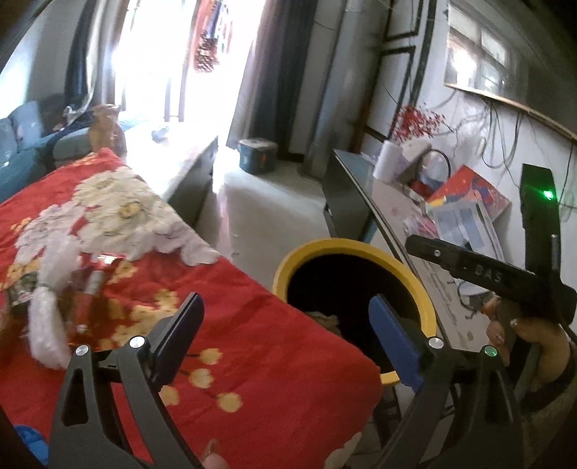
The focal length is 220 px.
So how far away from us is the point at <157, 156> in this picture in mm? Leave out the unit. 806
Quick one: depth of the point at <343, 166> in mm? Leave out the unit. 1088
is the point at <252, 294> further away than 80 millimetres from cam Yes
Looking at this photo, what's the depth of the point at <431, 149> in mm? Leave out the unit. 888
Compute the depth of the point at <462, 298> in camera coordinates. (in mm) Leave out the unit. 444
